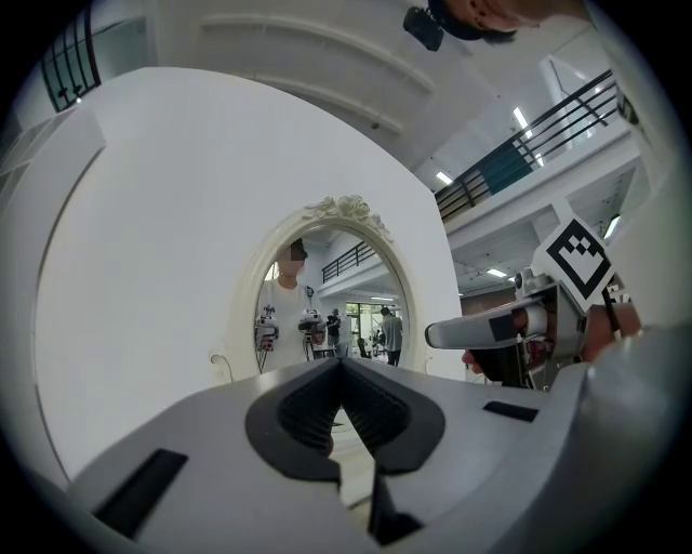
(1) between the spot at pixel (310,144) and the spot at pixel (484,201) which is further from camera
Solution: the spot at pixel (484,201)
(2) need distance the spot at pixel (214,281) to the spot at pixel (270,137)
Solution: 20.9 inches
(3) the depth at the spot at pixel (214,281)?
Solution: 10.8 inches
